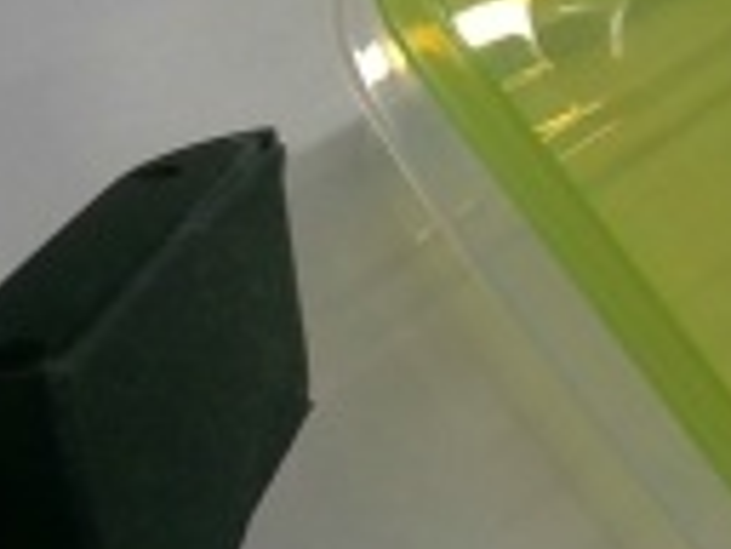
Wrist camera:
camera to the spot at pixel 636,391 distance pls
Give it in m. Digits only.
0.171

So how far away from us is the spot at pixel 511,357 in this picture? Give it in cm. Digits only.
16.8

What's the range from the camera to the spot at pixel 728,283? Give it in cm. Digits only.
18.2

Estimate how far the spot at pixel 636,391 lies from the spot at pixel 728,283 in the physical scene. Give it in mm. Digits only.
25

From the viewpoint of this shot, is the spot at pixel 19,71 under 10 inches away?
Yes

